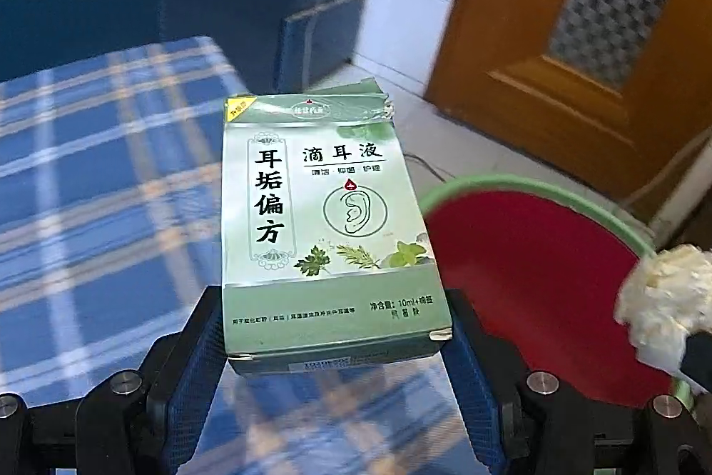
Find which of the bin @ (534, 265) and the paper ball @ (684, 301) lies farther from the camera. Reply in plain English. The bin is further.
the green medicine box @ (331, 222) how wide
[millimeters] Reply in plain English. 55 millimeters
Between the bin @ (534, 265) and the paper ball @ (684, 301), how far is it in millimeters? Reply in plain English. approx 265 millimeters
